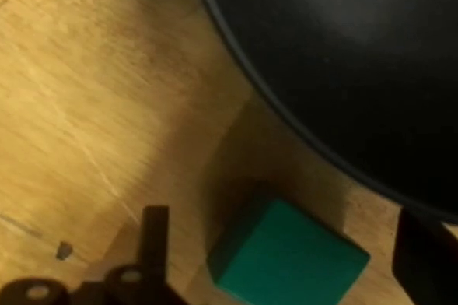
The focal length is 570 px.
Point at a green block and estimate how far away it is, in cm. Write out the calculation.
Location: (292, 271)
Endpoints: (227, 224), (340, 301)
Apparent size = √((340 - 227)² + (301 - 224)²) = 137 px
Actual size ≈ 4.0 cm
Depth = focal length · actual size / apparent size = 570 · 4.0 / 137 = 16.6 cm
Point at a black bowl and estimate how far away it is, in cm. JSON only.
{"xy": [421, 34], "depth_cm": 17.0}
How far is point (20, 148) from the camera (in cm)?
17.7
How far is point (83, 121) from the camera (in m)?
0.176
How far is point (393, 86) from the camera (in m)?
0.164
